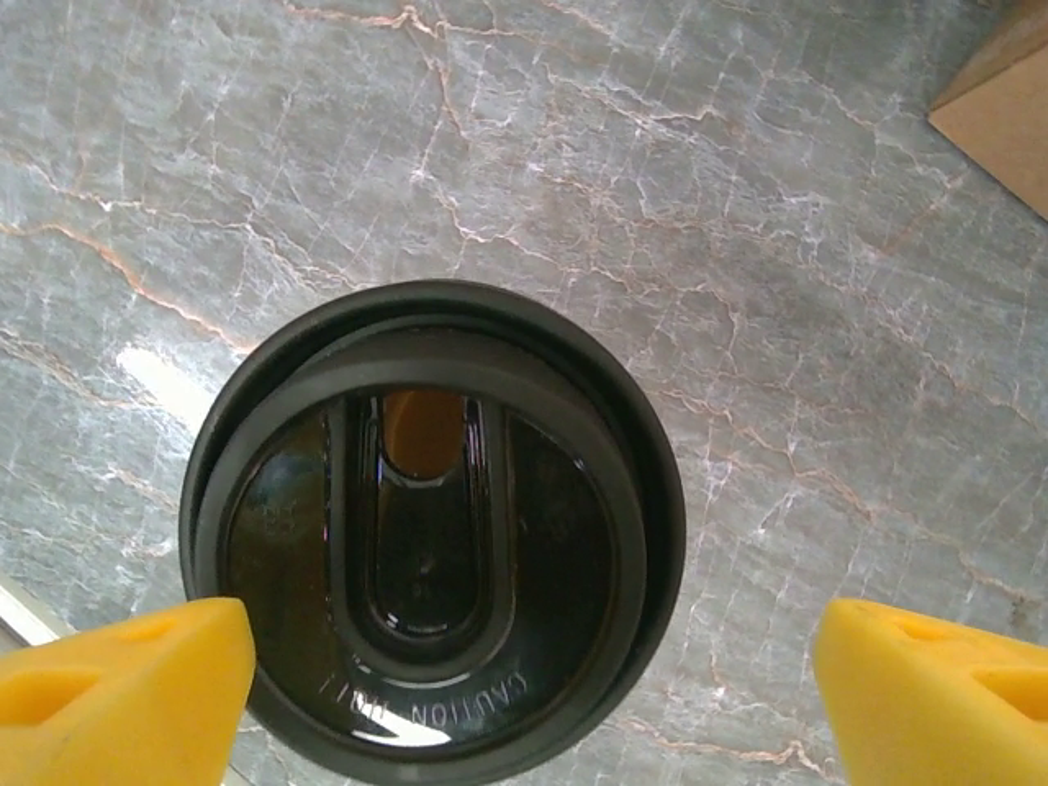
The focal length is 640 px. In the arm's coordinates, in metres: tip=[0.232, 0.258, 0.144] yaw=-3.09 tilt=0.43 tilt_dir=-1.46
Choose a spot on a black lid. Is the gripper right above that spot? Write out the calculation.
Black lid: pixel (482, 659)
Spot straight below the gripper: (534, 607)
Error right in the picture ≈ -0.008 m
Error up in the picture ≈ -0.009 m
Picture right, in the arm's axes = (cos(yaw), sin(yaw)) = (cos(-3.09), sin(-3.09)) = (-0.999, -0.052)
Picture up, in the arm's axes = (-sin(yaw), cos(yaw)) = (0.052, -0.999)
Move = error right × picture right + error up × picture up = -0.008 × (-0.999, -0.052) + (-0.009) × (0.052, -0.999) = (0.008, 0.009) m
Goal = tip + move = (0.232, 0.258) + (0.008, 0.009) = (0.240, 0.267) m
Length of the move = √(0.008² + 0.009²) = 0.012 m
Lined up (within 0.02 m)? 0.012 < 0.02, so yes
